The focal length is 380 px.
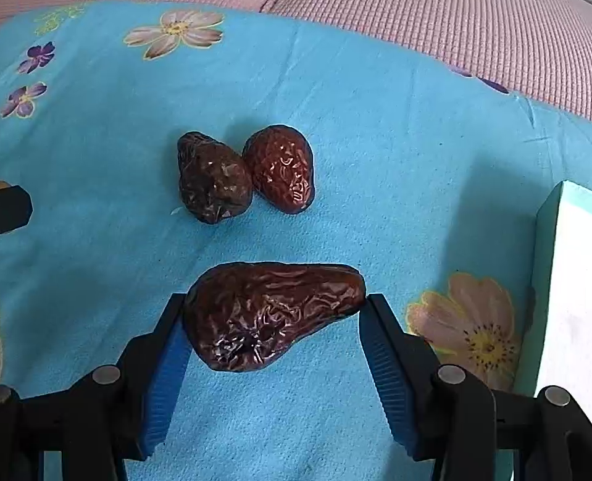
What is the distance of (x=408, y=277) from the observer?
0.168m

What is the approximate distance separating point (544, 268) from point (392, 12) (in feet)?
0.947

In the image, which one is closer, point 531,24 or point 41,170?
point 41,170

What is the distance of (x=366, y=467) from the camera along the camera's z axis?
0.124 meters

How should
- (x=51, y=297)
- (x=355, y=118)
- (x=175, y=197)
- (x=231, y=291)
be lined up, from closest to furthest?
(x=231, y=291)
(x=51, y=297)
(x=175, y=197)
(x=355, y=118)

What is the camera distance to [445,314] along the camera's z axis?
0.159 m

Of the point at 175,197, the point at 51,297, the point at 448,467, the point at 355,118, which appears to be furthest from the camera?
the point at 355,118

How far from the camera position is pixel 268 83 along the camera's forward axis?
9.10 inches

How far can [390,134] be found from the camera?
0.693 feet

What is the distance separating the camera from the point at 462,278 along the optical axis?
0.552 ft

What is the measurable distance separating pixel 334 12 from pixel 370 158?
0.218m

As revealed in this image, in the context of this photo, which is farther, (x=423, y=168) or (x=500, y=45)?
(x=500, y=45)

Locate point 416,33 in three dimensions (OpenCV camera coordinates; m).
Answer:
(0.115, -0.187, 0.299)

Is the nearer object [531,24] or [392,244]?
[392,244]

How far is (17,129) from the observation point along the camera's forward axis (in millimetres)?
209

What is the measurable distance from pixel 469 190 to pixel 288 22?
19.7 centimetres

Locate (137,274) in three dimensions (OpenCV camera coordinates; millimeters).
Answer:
(-73, 17, 163)

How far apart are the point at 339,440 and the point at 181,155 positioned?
0.145m

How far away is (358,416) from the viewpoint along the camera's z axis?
13.6cm

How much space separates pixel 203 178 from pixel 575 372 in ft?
0.647

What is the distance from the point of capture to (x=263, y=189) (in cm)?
17.5

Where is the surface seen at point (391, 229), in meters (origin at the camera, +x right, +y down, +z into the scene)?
(0.047, -0.005, 0.180)

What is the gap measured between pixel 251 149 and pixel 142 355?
118 mm
